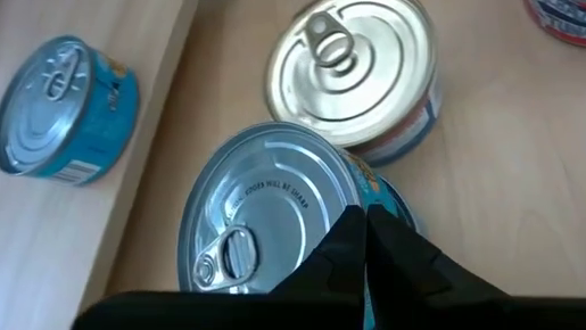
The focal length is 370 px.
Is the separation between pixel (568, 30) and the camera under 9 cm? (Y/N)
N.

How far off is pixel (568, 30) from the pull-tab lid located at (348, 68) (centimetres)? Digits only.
10.0

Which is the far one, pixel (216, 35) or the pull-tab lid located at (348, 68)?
pixel (216, 35)

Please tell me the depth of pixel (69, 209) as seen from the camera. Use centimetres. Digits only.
23.8

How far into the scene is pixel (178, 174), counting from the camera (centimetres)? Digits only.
25.2

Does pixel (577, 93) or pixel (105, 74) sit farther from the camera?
pixel (105, 74)

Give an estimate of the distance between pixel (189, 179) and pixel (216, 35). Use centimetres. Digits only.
10.9

